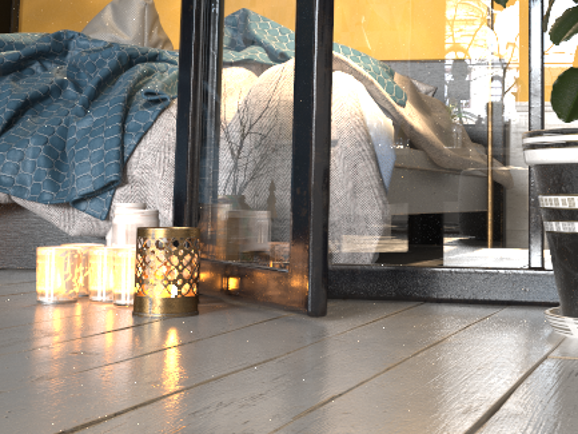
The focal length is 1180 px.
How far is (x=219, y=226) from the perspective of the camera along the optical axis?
2.25 meters

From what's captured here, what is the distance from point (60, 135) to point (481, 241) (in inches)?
48.7

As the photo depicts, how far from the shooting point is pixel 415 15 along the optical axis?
2265 mm

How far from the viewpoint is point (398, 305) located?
2188 mm

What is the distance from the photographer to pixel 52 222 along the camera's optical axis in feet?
9.78

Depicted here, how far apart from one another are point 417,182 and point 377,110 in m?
0.16

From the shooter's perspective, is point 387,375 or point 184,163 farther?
point 184,163

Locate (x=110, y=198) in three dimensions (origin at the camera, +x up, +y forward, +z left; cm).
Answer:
(5, 287, 42)

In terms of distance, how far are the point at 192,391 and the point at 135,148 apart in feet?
5.55

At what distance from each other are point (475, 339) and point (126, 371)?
0.52 metres

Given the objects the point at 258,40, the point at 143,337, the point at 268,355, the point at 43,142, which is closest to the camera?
the point at 268,355

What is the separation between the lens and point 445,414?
1094mm

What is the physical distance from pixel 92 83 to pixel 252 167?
104 cm

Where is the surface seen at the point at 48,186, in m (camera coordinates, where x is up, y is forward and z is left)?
(0.08, 2.93, 0.57)

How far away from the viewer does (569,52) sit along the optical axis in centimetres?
216

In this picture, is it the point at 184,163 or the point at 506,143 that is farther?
the point at 184,163

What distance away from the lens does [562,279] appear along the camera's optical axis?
173cm

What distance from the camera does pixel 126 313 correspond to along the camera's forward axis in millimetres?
2039

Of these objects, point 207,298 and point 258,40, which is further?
point 207,298

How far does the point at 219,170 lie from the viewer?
7.40 ft

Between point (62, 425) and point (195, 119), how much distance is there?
1371 mm

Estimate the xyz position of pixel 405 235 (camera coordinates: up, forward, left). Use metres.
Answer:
(-0.04, 2.28, -0.22)

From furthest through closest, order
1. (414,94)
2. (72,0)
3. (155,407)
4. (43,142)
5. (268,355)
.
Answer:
1. (72,0)
2. (43,142)
3. (414,94)
4. (268,355)
5. (155,407)
